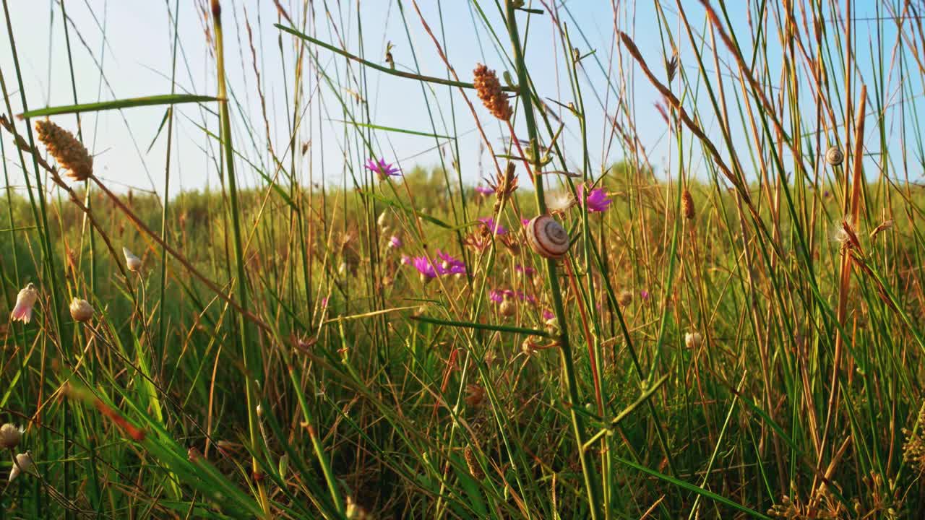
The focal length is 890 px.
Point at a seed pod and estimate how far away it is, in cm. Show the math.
Location: (66, 150)
Edge pixels: (38, 120), (89, 175)
Apparent size = sqrt((89 - 38)**2 + (175 - 120)**2) = 75 px
Real size ~ 2.7 cm
Distance from the camera = focal length * real size / apparent size = 890 * 2.7 / 75 = 32.0 cm
